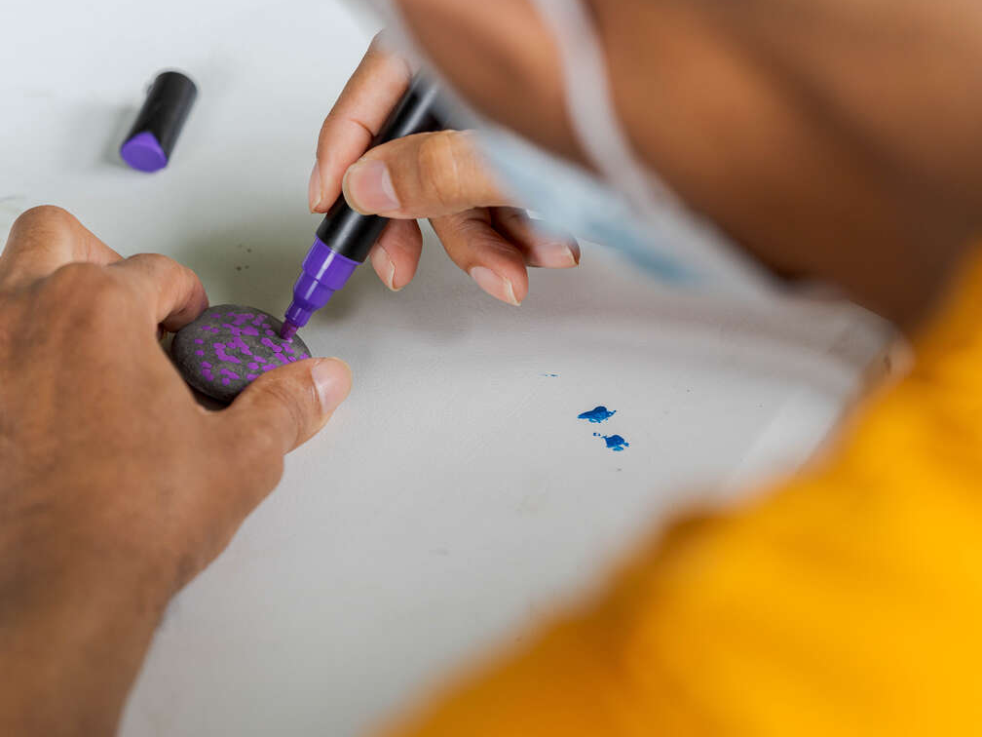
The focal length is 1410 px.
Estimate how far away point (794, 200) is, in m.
0.30
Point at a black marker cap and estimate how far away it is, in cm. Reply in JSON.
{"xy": [159, 122], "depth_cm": 48.8}
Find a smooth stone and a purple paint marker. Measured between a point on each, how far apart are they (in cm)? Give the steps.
Smooth stone: at (232, 350), depth ≈ 41.8 cm
Purple paint marker: at (350, 224), depth ≈ 44.1 cm
Gap across the image ≈ 5.2 cm
Depth gap = 44.1 − 41.8 = 2.3 cm
Straight-line distance = √(gap across the image² + depth gap²) = √(5.2² + 2.3²) = 5.7 cm
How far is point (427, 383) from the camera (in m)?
0.43
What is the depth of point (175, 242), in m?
0.47
